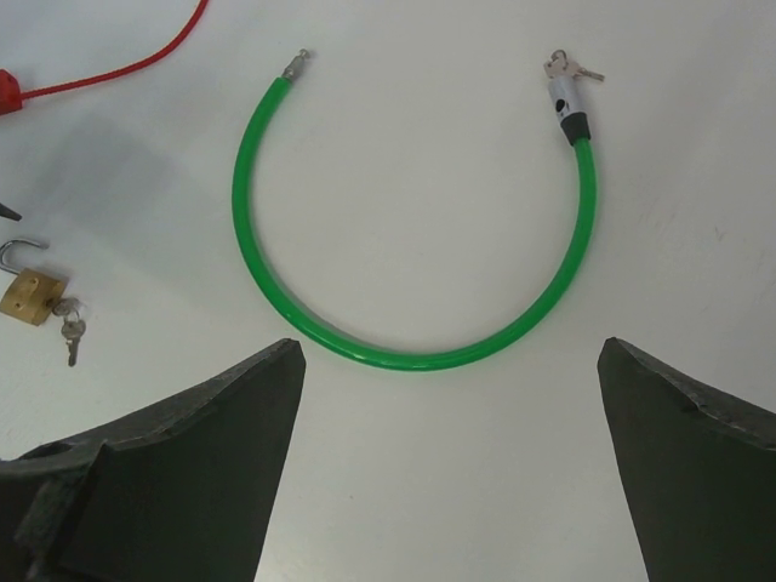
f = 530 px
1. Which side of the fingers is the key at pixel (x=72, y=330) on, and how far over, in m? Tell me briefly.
Probably 0.284 m to the left.
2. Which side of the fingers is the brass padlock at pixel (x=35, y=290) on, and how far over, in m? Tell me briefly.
Probably 0.310 m to the left.
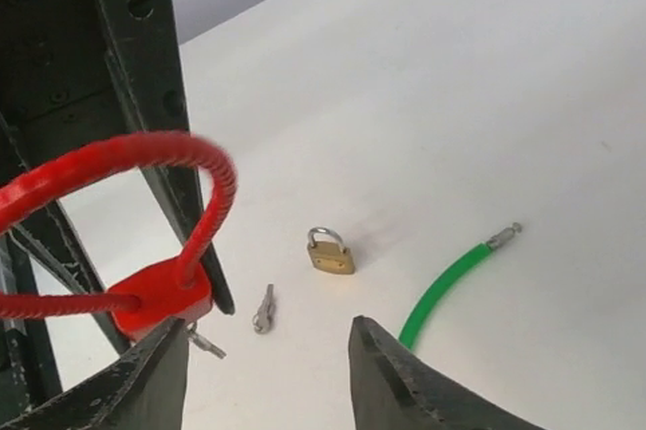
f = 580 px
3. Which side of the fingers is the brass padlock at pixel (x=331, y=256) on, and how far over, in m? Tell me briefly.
Probably 0.049 m to the right.
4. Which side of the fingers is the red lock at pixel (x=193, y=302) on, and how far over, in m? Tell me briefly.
Probably 0.026 m to the left.
